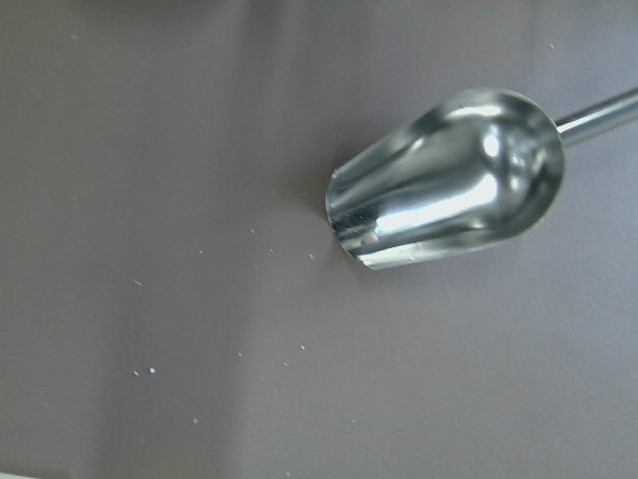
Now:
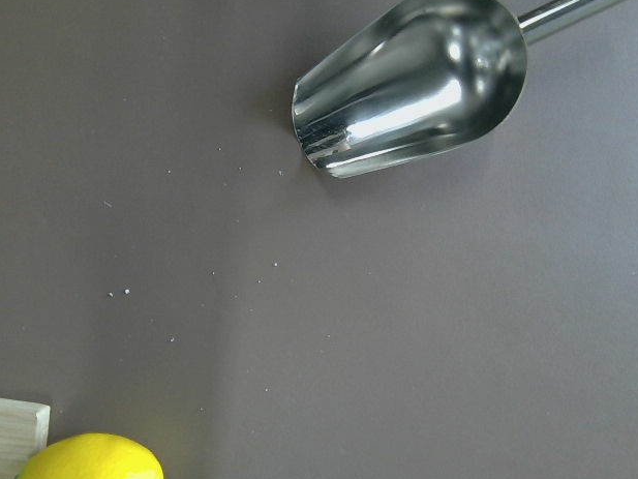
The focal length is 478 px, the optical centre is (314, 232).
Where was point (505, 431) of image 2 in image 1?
out of view
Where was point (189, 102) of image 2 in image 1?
[224, 184]
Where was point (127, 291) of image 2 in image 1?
[152, 370]
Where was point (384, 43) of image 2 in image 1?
[422, 140]
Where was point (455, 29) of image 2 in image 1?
[493, 129]
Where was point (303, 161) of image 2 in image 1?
[335, 247]
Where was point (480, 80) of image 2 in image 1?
[515, 179]
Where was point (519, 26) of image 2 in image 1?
[556, 129]
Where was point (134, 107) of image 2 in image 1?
[170, 186]
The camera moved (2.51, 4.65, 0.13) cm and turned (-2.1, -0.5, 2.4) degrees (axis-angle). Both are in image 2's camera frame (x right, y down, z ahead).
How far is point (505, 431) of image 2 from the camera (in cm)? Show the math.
Same point in image 1: out of view, so can't triangulate
Depth by eye ≈ 34.6 cm
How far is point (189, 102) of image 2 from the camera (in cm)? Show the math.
Same point in image 1: (224, 184)
Lens distortion: small
Without the rotation = (224, 184) rotated by (2.1, 0.5, -2.4) degrees = (226, 170)
Shift in y = 170 - 102 = 68 px
Pixels from centre = 170 - 232 = -62 px
Depth = (focal length · move down - pixels from centre · move ahead) / shift = (478 · 4.65 - (-62) · 0.13) / 68 = (2222.7 - (-8.06)) / 68 = 2230.76 / 68 = 32.8 cm
